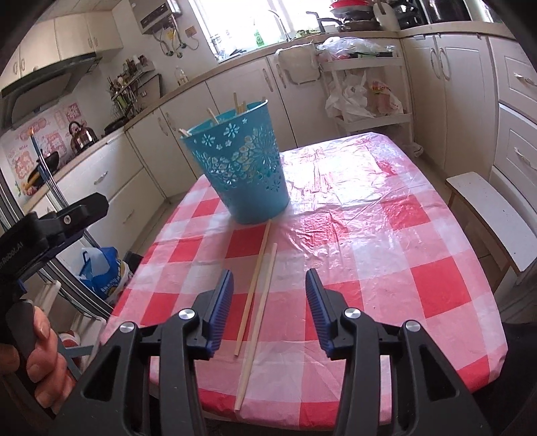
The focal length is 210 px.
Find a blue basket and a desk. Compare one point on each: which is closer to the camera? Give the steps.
Blue basket: at (242, 168), depth: about 24.6 cm
Desk: at (386, 235), depth: about 21.2 cm
Comparison: 21.2 < 24.6
Answer: desk
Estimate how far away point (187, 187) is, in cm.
147.0
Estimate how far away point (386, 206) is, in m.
0.24
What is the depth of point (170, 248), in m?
0.34
